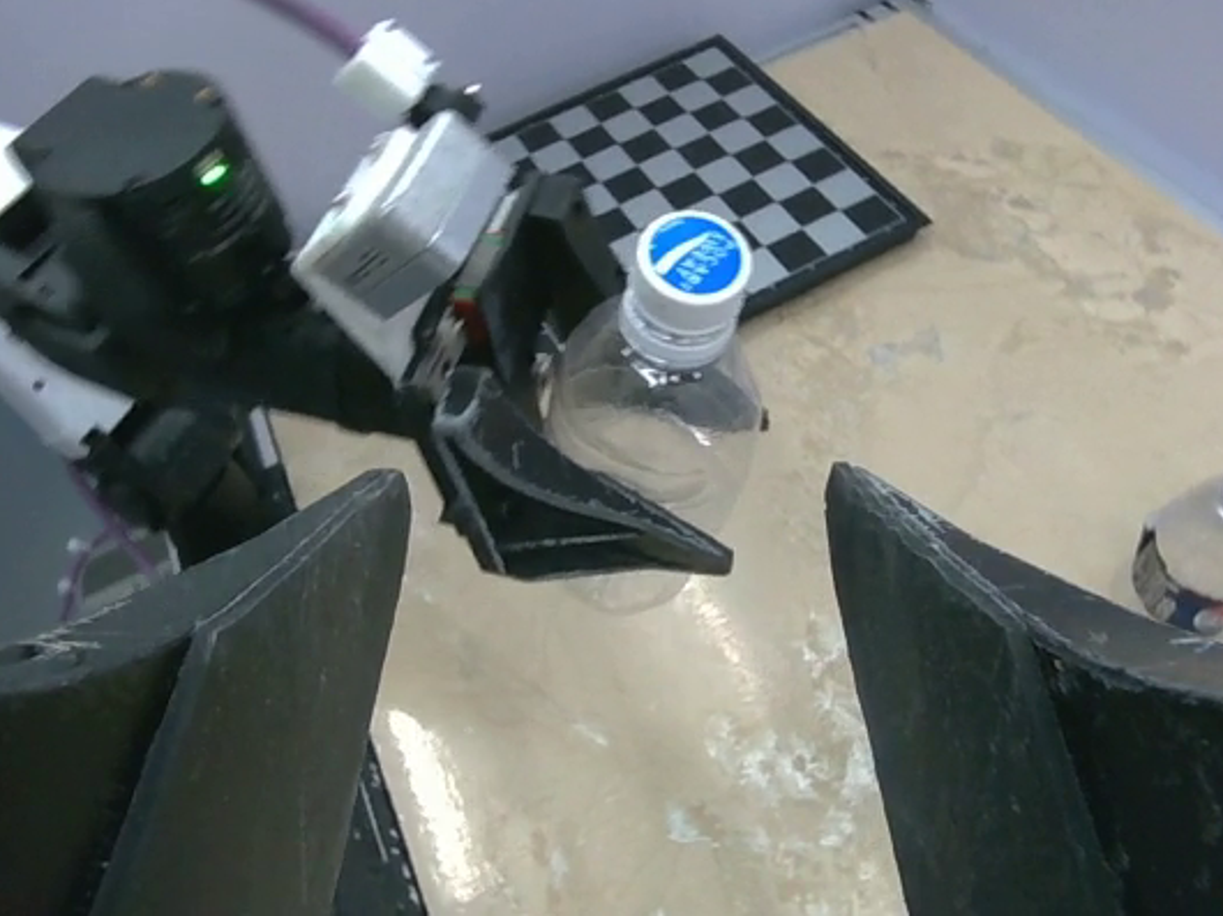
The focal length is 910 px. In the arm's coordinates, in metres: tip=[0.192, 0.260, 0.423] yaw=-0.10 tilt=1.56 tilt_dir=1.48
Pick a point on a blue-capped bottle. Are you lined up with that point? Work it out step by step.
Blue-capped bottle: at (656, 402)
Going straight down, the gripper lands at: (728, 902)
Offset right in the picture ≈ 0.000 m
Offset up in the picture ≈ 0.077 m
Picture right, in the arm's axes = (cos(yaw), sin(yaw)) = (cos(-0.10), sin(-0.10)) = (0.995, -0.100)
Picture up, in the arm's axes = (-sin(yaw), cos(yaw)) = (0.100, 0.995)
Move = offset right * picture right + offset up * picture up = 0.000 * (0.995, -0.100) + 0.077 * (0.100, 0.995) = (0.008, 0.077) m
Target = tip + move = (0.192, 0.260) + (0.008, 0.077) = (0.200, 0.337) m
Distance to move = sqrt(0.008^2 + 0.077^2) = 0.077 m
Lined up (within 0.02 m)? 0.077 >= 0.02, so no
